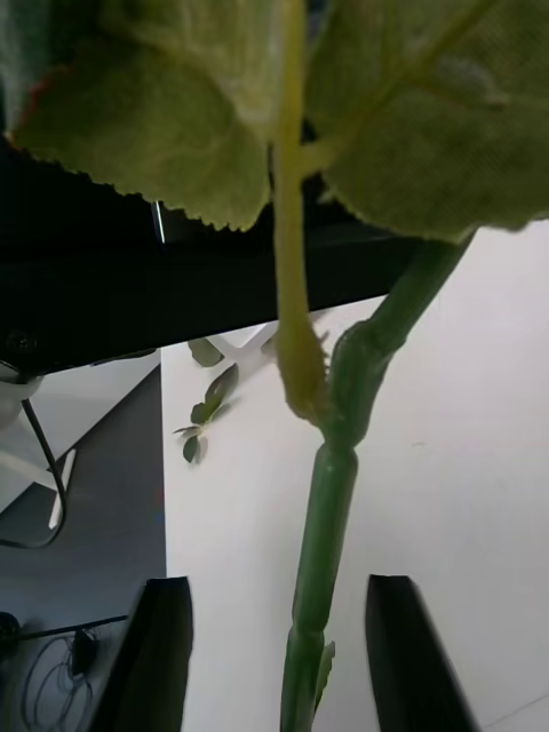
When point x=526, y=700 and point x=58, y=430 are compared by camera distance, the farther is point x=58, y=430.
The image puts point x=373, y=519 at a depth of 37.9 centimetres.
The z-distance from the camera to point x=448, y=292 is 46.1 centimetres.
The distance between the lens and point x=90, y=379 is 254.1 centimetres.
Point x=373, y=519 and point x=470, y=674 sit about 12.6 centimetres from each other.
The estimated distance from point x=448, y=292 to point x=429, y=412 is 13.9 centimetres.
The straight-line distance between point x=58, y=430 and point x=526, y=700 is 270.4 centimetres.
